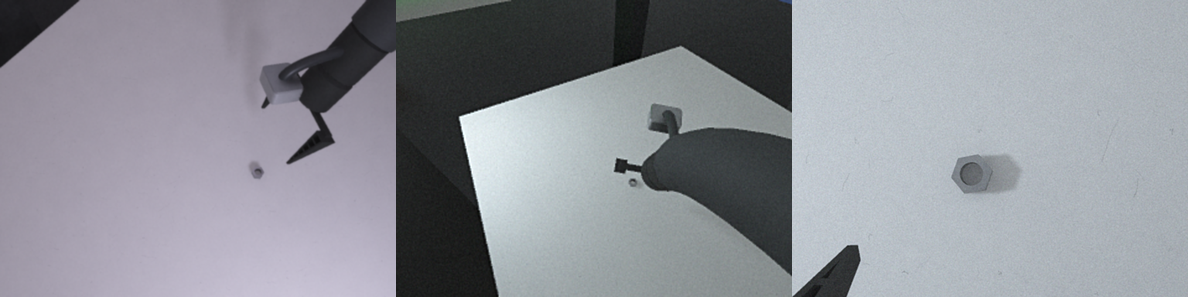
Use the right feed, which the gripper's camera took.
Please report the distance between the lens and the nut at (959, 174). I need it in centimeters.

Approximately 20.8 cm.

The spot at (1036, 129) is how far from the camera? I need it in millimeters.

Approximately 218 mm.

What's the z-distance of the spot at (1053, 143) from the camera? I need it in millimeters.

Approximately 217 mm.

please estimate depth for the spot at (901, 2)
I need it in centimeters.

Approximately 23.2 cm.

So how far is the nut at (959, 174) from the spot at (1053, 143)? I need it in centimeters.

Approximately 5.4 cm.

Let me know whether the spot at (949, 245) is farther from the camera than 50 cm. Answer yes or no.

No.

